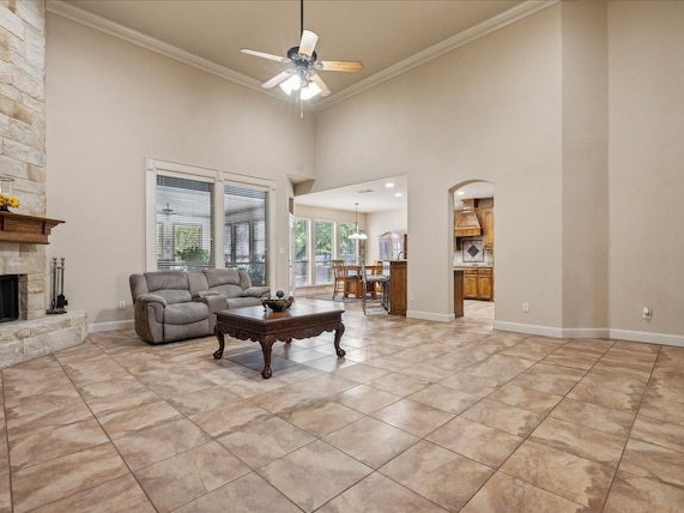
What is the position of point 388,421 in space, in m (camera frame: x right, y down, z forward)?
(0.31, 1.09, 2.44)

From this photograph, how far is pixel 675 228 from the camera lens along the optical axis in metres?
4.44

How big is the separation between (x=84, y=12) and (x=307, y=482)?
21.8 feet

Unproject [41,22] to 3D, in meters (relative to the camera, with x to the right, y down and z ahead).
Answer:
(-3.79, -2.95, 4.67)

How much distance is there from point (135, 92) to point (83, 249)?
258 centimetres

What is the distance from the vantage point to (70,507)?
1.60 m

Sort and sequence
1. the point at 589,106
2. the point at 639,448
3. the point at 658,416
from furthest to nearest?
the point at 589,106
the point at 658,416
the point at 639,448

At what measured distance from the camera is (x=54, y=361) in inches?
155

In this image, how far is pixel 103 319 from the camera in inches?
217

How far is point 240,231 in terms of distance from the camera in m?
7.21

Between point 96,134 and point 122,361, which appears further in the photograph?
point 96,134

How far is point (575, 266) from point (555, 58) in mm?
2803

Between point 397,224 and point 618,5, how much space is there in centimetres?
796

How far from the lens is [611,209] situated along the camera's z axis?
4.87m

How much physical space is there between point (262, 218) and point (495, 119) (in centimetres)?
462

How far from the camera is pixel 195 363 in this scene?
385 centimetres

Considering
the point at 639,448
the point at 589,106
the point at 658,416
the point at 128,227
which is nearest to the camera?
the point at 639,448

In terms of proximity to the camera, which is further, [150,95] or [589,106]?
[150,95]

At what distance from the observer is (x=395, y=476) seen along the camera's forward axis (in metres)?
1.82

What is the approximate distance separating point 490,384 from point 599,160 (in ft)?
11.9

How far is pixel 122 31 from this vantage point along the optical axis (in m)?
5.63

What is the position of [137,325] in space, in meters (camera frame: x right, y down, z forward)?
(-2.71, 0.91, 4.90)
